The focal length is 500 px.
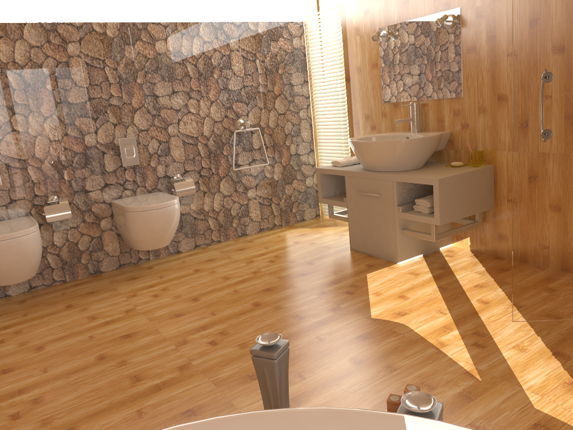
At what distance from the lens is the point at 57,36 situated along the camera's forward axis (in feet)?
10.5

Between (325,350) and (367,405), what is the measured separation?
433 mm

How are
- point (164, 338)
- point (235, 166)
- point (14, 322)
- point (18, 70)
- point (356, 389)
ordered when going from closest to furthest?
point (356, 389) < point (164, 338) < point (14, 322) < point (18, 70) < point (235, 166)

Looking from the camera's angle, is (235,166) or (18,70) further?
(235,166)

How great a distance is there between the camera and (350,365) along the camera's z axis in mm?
2021

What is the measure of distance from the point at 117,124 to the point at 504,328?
275 cm

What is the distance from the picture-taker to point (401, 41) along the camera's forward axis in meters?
3.38

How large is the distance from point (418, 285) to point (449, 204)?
50cm

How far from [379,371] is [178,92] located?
8.49 feet

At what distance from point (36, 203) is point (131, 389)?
1.80 meters

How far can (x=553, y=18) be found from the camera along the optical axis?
6.20ft

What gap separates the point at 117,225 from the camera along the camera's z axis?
352cm

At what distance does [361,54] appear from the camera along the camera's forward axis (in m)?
3.74

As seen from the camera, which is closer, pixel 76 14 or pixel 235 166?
pixel 76 14

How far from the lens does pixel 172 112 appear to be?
3.68 m

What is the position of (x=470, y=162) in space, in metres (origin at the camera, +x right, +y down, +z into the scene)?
(1.12, -0.32, 3.00)

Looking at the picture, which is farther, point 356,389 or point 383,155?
point 383,155

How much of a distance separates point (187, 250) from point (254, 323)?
5.07 ft

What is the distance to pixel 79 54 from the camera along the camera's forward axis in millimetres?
3290

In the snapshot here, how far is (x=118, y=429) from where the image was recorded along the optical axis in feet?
5.77

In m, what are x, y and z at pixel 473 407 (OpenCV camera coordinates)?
(0.63, 0.65, 1.68)

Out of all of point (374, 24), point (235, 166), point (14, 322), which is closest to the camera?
point (14, 322)

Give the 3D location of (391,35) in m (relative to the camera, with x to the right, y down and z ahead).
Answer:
(0.73, -1.25, 3.45)
